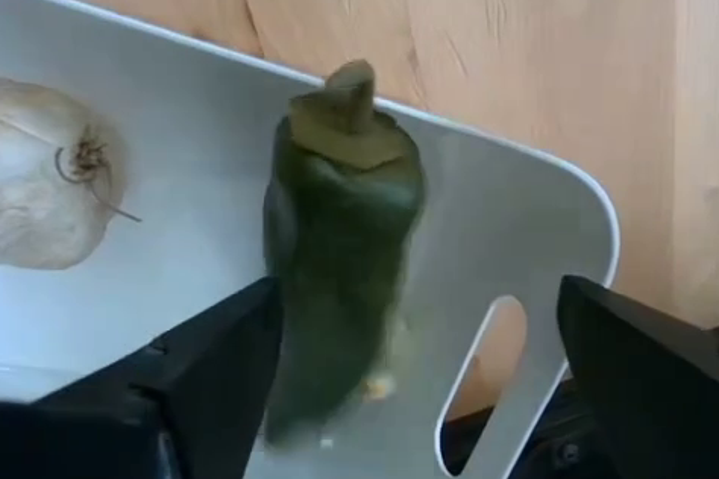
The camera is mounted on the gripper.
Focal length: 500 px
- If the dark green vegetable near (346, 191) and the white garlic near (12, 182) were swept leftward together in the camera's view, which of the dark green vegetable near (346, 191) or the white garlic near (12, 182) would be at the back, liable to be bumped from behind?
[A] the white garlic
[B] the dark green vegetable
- [B] the dark green vegetable
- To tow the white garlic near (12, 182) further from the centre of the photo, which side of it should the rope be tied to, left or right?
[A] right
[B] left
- [B] left
